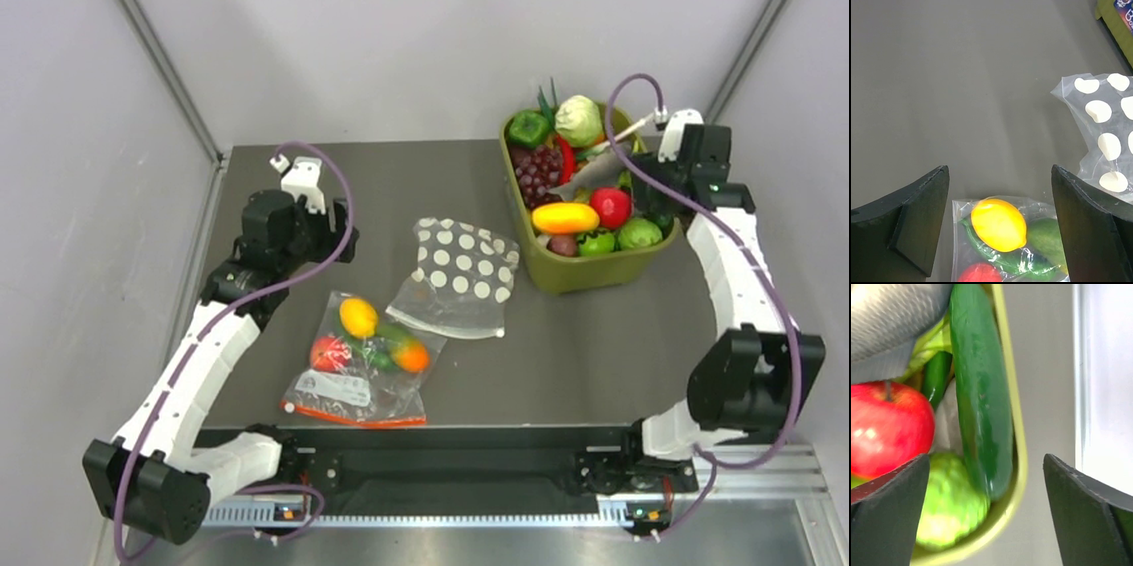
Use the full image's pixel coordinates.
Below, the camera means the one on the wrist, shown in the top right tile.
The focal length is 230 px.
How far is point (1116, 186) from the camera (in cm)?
24.1
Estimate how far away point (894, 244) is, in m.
0.074
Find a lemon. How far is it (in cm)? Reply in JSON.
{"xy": [998, 224], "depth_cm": 31.5}
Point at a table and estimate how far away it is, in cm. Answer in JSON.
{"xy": [1000, 170], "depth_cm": 39.0}
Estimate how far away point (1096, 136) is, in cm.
25.3
